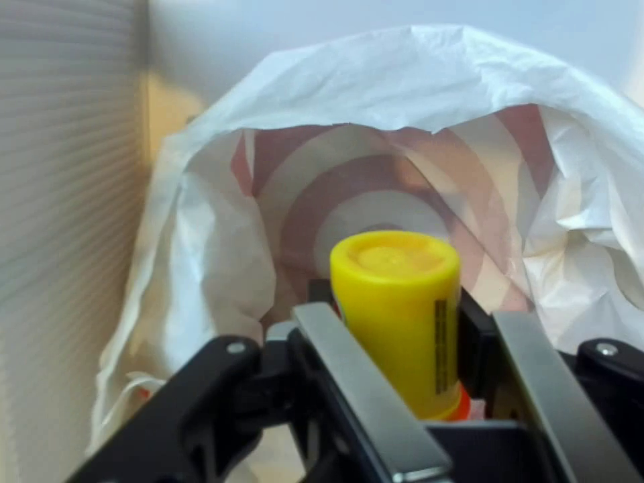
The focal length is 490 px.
Input: Please compare the crumpled white plastic bag at column 389, row 81 and point column 611, row 24 and say which is nearer to the camera. Tell me briefly.
Output: Looks like the crumpled white plastic bag at column 389, row 81.
Input: How far off is the yellow cylindrical container at column 392, row 335 from whoever took this picture? (in mm) Tell me briefly.
Output: Roughly 136 mm.
Input: What depth does the camera see point column 166, row 46 at? (in mm) Tell me briefly.
Output: Point column 166, row 46 sits about 286 mm away.
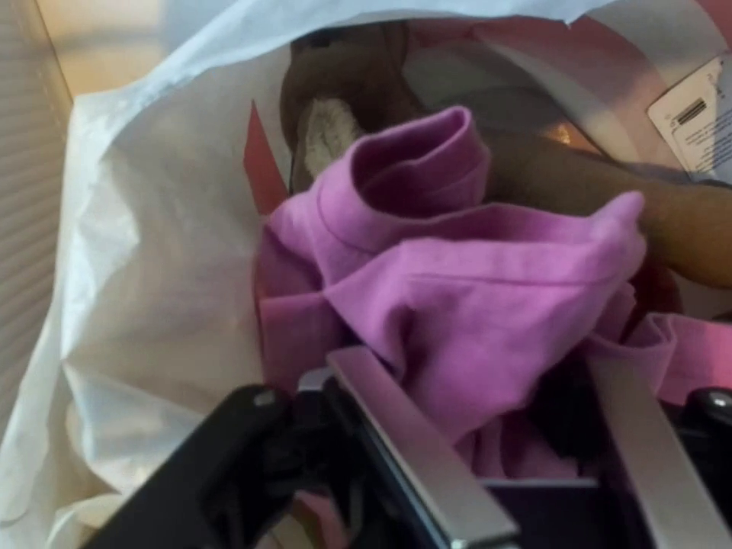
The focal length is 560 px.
Input: Please compare the brown plush toy at column 707, row 227 and point column 673, row 29 and say which is nearer to the camera. Tell me briefly.
Output: Looks like the brown plush toy at column 707, row 227.
Input: How far off is point column 546, row 336 from whoever took this picture? (in mm) Tell me briefly.
Output: Roughly 109 mm.
Input: What depth does the camera see point column 664, row 154 at? (in mm) Tell me briefly.
Output: Point column 664, row 154 sits about 224 mm away.
